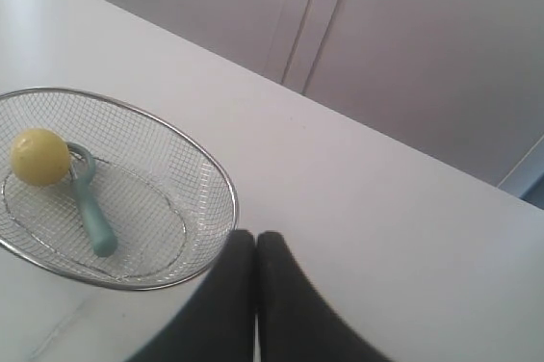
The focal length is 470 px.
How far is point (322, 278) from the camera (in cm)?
52.8
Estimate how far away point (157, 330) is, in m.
0.45
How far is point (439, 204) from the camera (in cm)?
65.6
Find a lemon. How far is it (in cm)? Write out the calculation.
Position in the image: (39, 153)
Endpoints: (40, 128), (40, 185)
Span in the image = 185 - 128 = 57 px
Actual span: about 5.9 cm
Depth = focal length * actual span / span in the image = 470 * 5.9 / 57 = 48.6 cm
